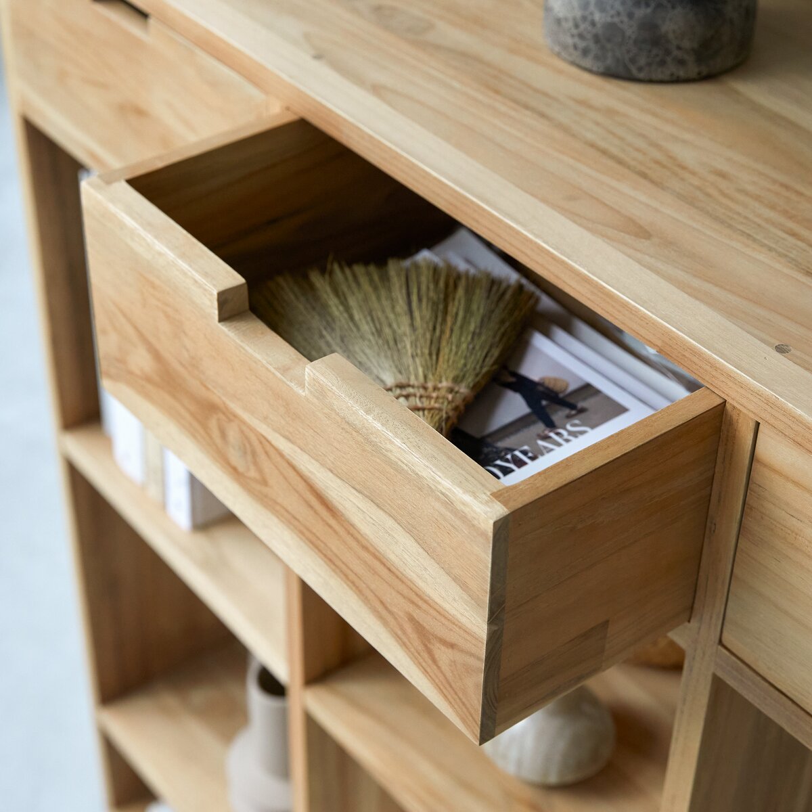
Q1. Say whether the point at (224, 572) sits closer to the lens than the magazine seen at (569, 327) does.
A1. No

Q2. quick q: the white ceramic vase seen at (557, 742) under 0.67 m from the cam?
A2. No

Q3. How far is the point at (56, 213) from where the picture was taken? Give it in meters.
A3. Approximately 1.74 m

